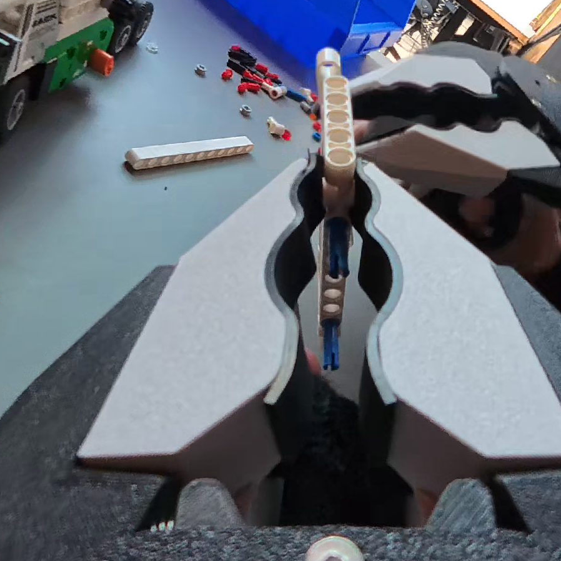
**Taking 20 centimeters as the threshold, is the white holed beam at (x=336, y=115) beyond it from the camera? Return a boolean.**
false

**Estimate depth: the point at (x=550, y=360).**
7.5 centimeters

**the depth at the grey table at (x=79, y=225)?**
21.4 centimeters

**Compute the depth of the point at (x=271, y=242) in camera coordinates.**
10.2 centimeters

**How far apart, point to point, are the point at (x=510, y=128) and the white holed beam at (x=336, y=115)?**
10.9 centimeters

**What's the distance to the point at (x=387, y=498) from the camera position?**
19.3 centimeters

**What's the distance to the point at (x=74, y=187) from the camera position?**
22.6 centimeters

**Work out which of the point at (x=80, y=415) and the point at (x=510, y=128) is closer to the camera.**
the point at (x=80, y=415)

